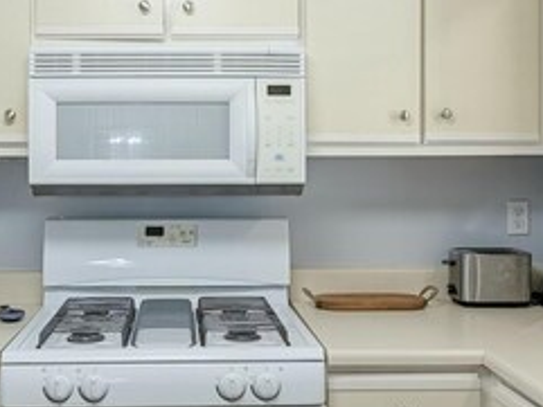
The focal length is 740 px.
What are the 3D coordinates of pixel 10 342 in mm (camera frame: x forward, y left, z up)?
(1908, 693, -368)

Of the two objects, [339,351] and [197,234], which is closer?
[339,351]

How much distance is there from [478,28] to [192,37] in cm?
87

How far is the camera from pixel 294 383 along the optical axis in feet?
6.22

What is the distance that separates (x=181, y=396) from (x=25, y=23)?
1156 mm

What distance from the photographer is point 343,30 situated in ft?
7.35

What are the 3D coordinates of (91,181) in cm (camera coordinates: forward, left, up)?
(209, 53, 7)

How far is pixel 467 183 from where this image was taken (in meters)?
2.67

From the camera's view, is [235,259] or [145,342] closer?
[145,342]

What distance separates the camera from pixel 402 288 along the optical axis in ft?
8.62

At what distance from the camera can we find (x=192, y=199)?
252 cm

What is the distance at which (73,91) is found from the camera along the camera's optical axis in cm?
206

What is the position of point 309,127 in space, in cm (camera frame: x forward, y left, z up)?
(225, -11, 24)

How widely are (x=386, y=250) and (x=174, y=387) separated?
1.06 metres

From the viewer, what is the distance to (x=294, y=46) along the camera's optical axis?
2.19 m

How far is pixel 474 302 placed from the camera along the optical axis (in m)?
2.49

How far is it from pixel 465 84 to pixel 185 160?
0.88 metres

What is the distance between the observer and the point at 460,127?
7.64 feet

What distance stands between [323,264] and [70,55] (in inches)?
44.3

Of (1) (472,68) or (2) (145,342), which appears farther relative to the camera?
(1) (472,68)

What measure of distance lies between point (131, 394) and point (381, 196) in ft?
3.89
